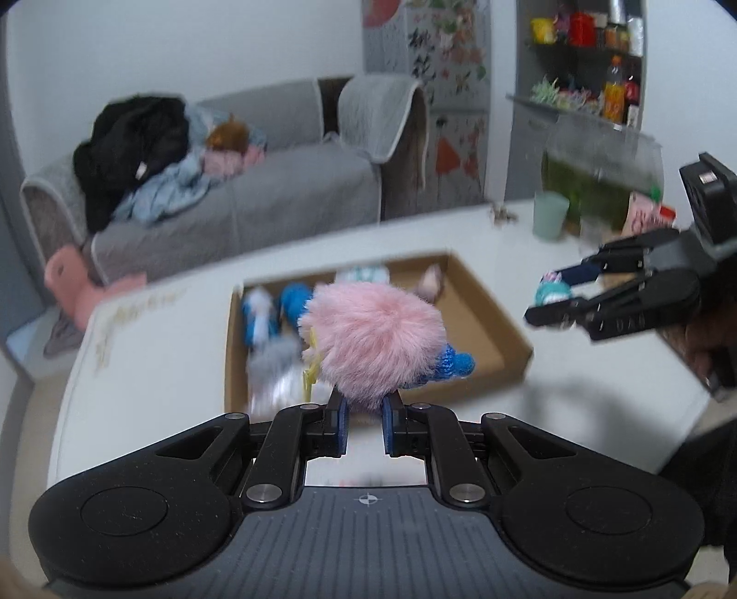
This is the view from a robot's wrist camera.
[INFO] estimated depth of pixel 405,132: 46.1 inches
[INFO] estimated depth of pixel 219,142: 47.1 inches
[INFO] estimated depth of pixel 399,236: 25.2 inches
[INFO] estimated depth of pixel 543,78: 45.1 inches
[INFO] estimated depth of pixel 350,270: 18.7 inches
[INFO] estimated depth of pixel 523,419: 13.0 inches
